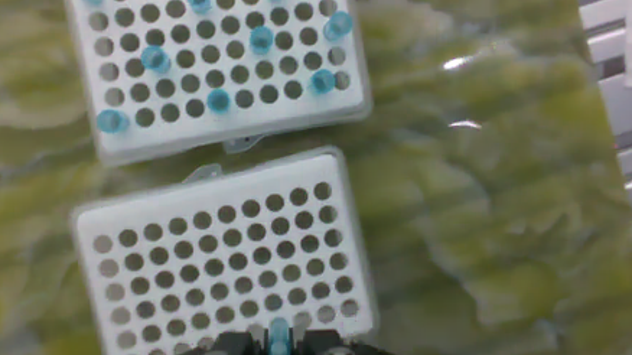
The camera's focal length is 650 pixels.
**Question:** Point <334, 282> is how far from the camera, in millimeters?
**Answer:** 282mm.

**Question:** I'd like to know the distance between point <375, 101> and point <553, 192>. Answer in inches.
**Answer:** 4.1in.

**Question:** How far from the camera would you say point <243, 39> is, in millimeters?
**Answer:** 269mm.

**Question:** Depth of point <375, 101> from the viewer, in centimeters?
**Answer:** 33.3cm.

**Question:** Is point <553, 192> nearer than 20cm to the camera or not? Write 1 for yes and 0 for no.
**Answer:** 0

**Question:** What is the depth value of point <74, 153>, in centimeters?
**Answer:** 31.8cm.

